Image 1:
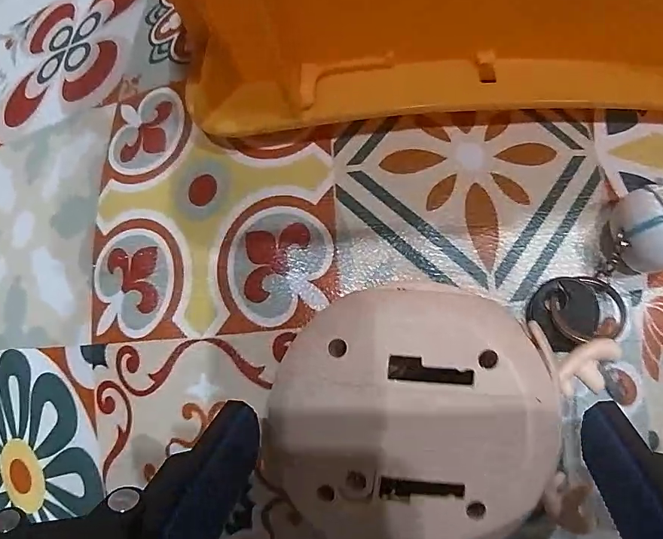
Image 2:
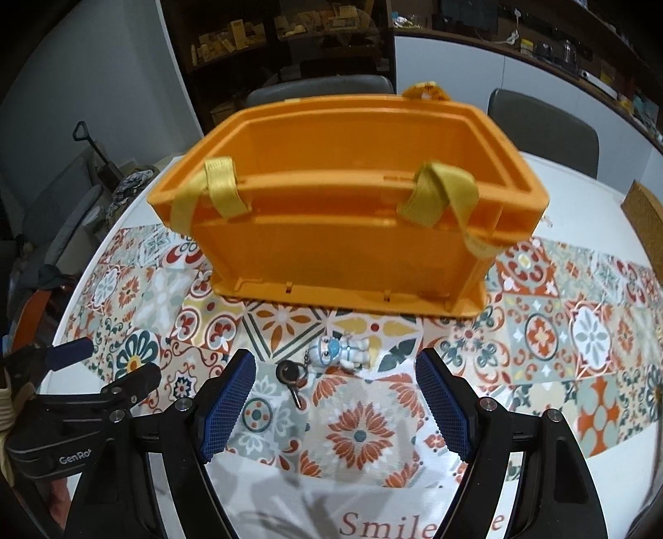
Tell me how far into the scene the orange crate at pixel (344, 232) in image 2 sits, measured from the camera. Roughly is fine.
0.17 m
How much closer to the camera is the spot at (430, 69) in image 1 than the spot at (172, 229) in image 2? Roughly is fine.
0.04 m
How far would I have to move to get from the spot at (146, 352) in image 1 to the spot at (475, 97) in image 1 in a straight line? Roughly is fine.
0.13 m
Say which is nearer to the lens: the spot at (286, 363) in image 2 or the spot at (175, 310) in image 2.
The spot at (286, 363) in image 2
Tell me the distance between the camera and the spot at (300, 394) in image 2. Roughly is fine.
0.21 m
